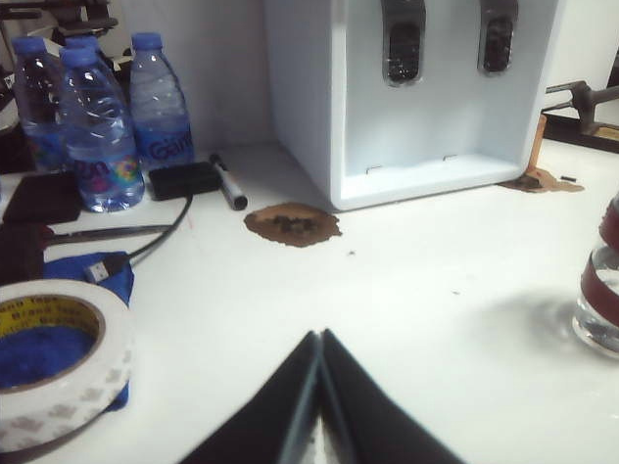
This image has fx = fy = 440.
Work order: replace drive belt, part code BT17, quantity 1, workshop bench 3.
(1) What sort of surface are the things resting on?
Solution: They are resting on a white tabletop with a few worn brown patches.
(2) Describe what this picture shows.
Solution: A white tabletop holds a roll of tape, some plastic water bottles, a marker, a USB cable and a white box-like object, with dark gripper tips at the bottom edge.
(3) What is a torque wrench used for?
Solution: It is used to tighten a bolt or nut to a set torque.
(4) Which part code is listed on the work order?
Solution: BT17
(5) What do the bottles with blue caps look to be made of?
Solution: They look to be made of clear plastic.
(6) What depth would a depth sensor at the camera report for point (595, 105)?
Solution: Its depth is about 0.617m.
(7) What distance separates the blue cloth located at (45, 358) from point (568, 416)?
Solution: Just about 0.313m.
